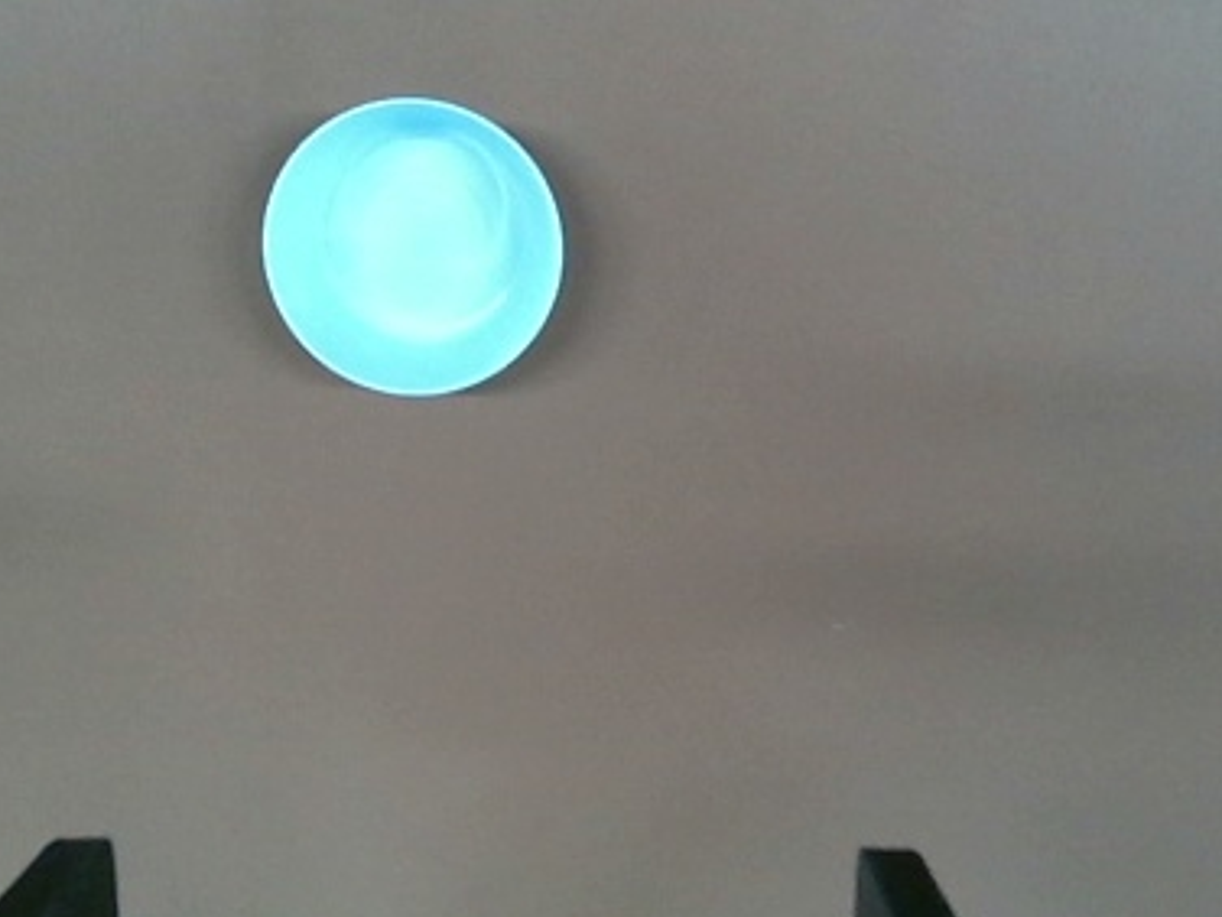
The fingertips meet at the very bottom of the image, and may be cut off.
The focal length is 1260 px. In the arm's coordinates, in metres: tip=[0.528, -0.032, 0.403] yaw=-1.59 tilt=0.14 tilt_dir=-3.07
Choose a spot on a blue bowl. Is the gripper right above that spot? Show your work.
Blue bowl: at (411, 232)
Spot straight below the gripper: (532, 337)
Offset right in the image ≈ -0.052 m
Offset up in the image ≈ 0.040 m
Image right, in the arm's axes = (cos(yaw), sin(yaw)) = (cos(-1.59), sin(-1.59)) = (-0.019, -1.000)
Image up, in the arm's axes = (-sin(yaw), cos(yaw)) = (1.000, -0.019)
Move = offset right * image right + offset up * image up = -0.052 * (-0.019, -1.000) + 0.040 * (1.000, -0.019) = (0.041, 0.051) m
New position = tip + move = (0.528, -0.032) + (0.041, 0.051) = (0.569, 0.019) m
Distance to move = sqrt(0.041^2 + 0.051^2) = 0.065 m
Lined up (within 0.02 m)? 0.065 >= 0.02, so no
